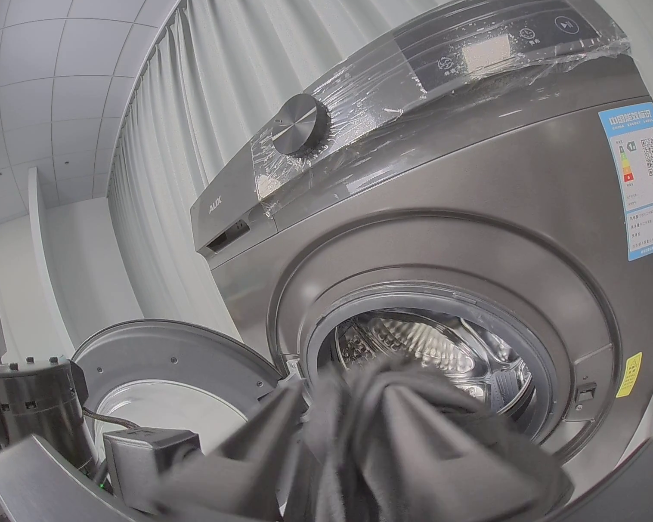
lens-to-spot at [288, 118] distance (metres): 0.19
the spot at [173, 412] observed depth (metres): 0.26
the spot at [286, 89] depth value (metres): 0.76
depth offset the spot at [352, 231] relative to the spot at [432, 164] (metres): 0.06
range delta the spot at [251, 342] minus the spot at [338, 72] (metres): 0.22
